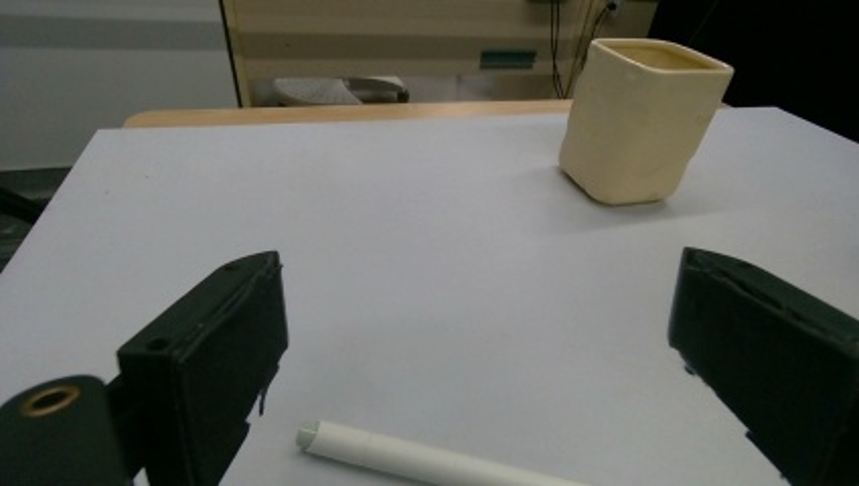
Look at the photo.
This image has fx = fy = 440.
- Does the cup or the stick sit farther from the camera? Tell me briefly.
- The cup is farther.
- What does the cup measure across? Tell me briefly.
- It's about 9.5 cm across.
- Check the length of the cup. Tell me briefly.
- Estimated 14.0 cm.
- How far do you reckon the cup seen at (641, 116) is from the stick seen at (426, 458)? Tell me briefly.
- They're about 25.8 cm apart.
